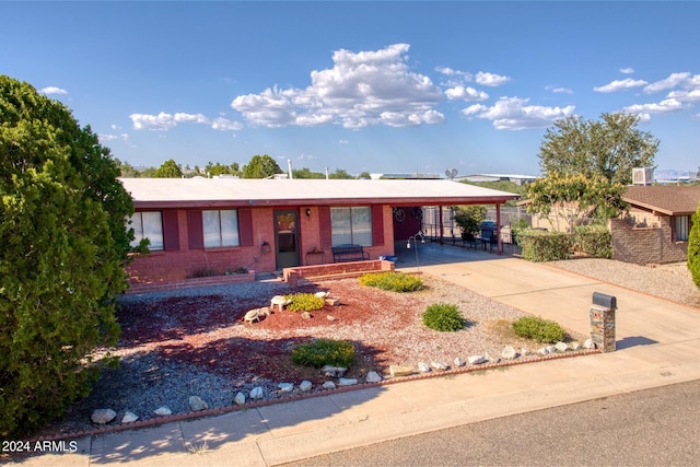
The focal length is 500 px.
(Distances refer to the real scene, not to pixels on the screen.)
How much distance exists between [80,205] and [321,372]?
3.97m

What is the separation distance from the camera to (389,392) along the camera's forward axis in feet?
22.8

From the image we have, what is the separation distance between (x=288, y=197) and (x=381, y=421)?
10.7 meters

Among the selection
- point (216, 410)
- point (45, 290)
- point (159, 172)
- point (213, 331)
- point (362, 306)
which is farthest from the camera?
point (159, 172)

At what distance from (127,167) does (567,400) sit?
185ft

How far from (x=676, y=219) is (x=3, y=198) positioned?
2518cm

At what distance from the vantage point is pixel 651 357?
28.5ft

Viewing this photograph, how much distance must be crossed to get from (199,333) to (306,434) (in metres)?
4.40

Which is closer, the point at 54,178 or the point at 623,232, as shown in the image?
the point at 54,178

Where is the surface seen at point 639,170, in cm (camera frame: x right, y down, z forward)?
(1626, -357, 2817)

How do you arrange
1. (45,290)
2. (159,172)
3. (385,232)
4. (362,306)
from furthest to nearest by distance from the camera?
(159,172) > (385,232) > (362,306) > (45,290)

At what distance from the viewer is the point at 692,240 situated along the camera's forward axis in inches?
496

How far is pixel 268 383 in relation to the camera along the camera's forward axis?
707 cm

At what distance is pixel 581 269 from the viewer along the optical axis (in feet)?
56.0

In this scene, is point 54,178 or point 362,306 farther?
point 362,306

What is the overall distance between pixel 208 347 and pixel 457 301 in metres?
6.30

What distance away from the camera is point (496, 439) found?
5648 mm

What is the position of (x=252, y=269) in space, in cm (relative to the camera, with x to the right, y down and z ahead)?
(-311, 115, 1594)

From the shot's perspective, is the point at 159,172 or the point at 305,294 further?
the point at 159,172

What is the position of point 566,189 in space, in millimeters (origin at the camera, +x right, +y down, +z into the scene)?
(8877, -1798, 20594)

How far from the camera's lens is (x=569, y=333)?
10.0m

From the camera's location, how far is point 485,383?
731cm

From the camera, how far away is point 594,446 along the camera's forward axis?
17.8 ft
